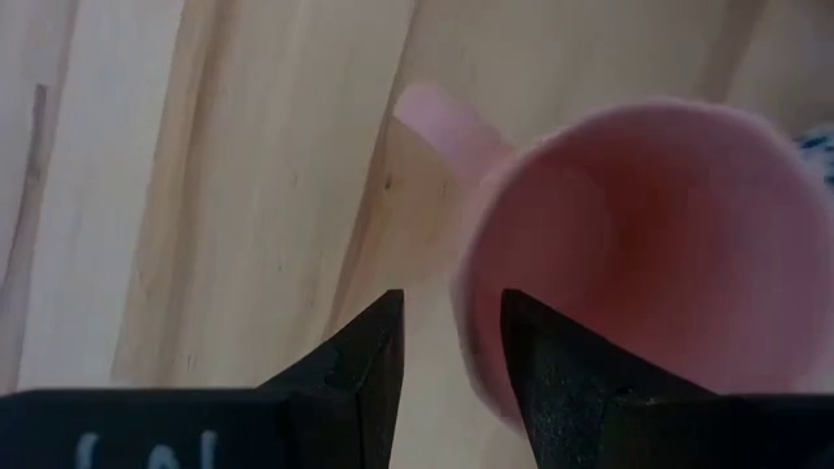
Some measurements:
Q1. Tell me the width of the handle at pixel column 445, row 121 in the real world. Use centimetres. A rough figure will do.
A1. 2 centimetres

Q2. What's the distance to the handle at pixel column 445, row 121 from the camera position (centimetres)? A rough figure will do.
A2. 18 centimetres

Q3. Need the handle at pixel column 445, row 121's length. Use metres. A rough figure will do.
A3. 0.05 metres

